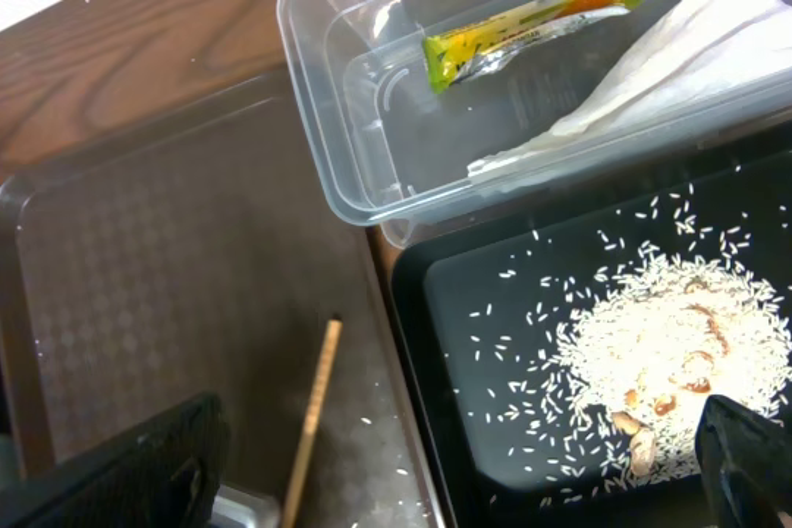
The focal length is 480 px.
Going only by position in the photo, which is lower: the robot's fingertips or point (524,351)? In the photo, the robot's fingertips appear lower than point (524,351).
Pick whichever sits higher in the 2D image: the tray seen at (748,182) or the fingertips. In the 2D image, the tray seen at (748,182) appears higher than the fingertips.
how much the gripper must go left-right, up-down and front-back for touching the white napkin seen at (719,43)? It needs 15.1 centimeters to the right, 7.3 centimeters up and 23.2 centimeters forward.
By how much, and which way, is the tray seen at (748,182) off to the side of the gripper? Just about 17.3 centimeters to the right.
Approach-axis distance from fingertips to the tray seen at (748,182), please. Around 20.6 centimeters forward.
